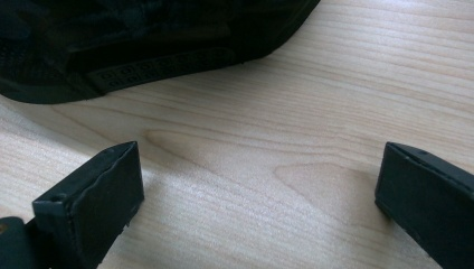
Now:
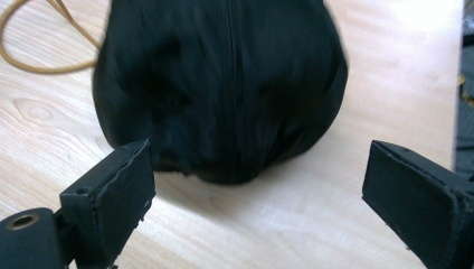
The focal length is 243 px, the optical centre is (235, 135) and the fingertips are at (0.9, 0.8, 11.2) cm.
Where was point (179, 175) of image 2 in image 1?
[86, 102]
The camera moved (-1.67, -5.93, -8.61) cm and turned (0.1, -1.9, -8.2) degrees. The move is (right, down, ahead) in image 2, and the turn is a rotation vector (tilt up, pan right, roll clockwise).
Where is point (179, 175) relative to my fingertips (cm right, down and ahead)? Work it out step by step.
Same point in image 1: (86, 102)
Lens distortion: small
Corrected for the turn = (86, 102) rotated by (-0.1, 1.9, 8.2) degrees = (103, 83)
Parallax in y = 83 - 175 = -92 px
Pixels from centre = 83 - 135 = -52 px
Depth = (focal length × move down - pixels from centre × move ahead) / parallax = (243 × (-5.93) - (-52) × (-8.61)) / (-92) = (-1440.99 - 447.72) / (-92) = -1888.71 / (-92) = 20.5 cm
Right of the camera = (x - centre x) × depth / focal length = (179 - 235) × 20.5 / 243 = -4.7 cm
Down from the camera = (y - centre y) × depth / focal length = (175 - 135) × 20.5 / 243 = 3.4 cm
Offset = (right, down, depth) - fingertips = (-4.7, 3.4, 20.5) - (0.9, 0.8, 11.2) = (-5.6, 2.6, 9.3) cm
If I closed now, would that point be between the fingertips? no
